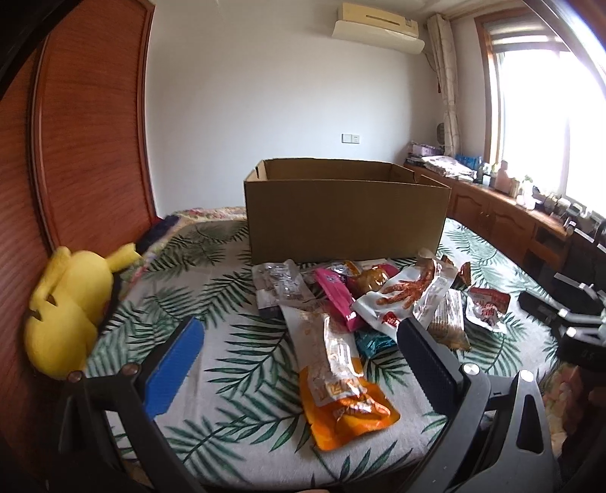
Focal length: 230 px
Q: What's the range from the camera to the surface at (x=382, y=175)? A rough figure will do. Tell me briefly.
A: 20 inches, roughly.
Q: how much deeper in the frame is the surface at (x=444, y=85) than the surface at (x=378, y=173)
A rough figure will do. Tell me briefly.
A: By about 36 inches.
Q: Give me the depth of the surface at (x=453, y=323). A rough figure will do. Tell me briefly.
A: Around 8 inches.
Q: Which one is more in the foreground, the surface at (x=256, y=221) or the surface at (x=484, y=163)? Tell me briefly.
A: The surface at (x=256, y=221) is nearer the lens.
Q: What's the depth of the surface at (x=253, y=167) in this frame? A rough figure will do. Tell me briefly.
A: 78 inches from the camera.
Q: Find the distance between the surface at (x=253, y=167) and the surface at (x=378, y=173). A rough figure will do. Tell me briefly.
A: roughly 67 inches
